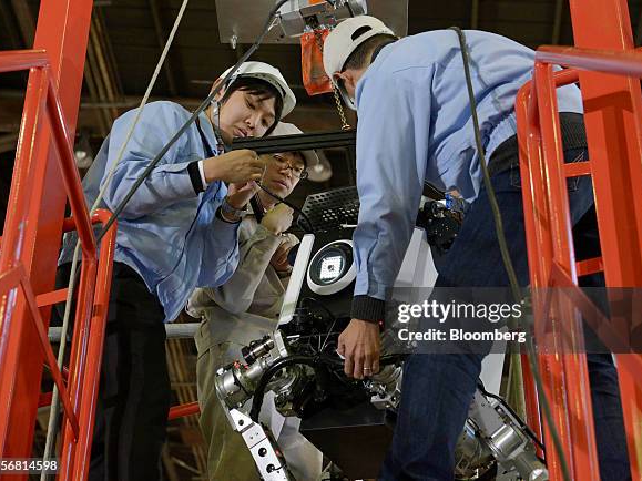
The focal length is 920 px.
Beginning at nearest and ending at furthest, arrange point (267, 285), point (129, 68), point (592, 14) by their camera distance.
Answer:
point (592, 14)
point (267, 285)
point (129, 68)

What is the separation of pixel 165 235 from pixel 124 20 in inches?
247

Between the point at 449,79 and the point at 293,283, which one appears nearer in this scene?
the point at 449,79

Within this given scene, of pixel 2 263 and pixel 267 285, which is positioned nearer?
pixel 2 263

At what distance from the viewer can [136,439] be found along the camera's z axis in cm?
262

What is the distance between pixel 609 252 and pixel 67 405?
4.23 ft

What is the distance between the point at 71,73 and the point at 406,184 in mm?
989

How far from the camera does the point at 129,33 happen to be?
29.1ft

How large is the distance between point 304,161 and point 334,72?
3.23ft

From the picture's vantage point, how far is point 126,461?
2.57m

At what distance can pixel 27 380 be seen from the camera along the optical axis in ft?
6.85

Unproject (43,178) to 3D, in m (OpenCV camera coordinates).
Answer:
(-0.67, -0.15, 2.24)

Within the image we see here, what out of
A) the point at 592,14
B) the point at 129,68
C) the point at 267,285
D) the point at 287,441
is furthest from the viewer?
the point at 129,68

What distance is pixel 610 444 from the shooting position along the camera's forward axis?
6.97ft

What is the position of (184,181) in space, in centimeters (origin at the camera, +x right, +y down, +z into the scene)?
(-44, -19, 295)

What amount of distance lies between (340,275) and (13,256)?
3.74 ft

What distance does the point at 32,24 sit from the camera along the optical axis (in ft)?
28.2

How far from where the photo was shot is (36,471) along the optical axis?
82.1 inches

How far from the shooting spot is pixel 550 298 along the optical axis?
199cm

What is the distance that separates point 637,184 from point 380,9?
220 cm

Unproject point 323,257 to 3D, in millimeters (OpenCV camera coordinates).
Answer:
(7, 55, 2930)

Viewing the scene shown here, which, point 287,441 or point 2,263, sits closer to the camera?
point 2,263

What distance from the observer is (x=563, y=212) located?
6.58 ft
